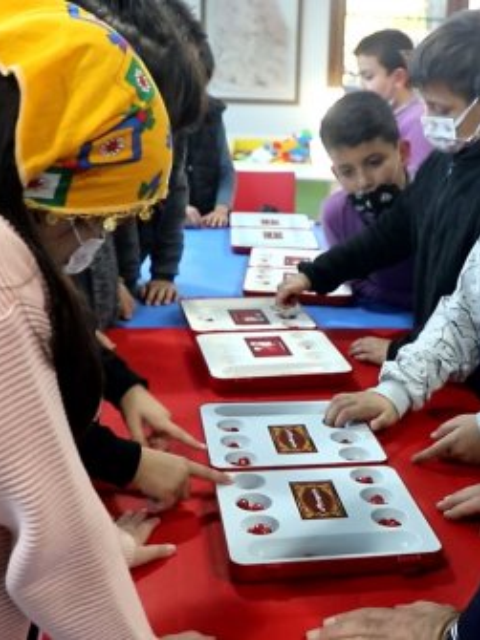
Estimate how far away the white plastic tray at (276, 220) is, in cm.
290.8
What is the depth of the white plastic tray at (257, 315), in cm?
177.2
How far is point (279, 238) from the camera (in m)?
2.611
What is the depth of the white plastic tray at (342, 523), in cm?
96.1
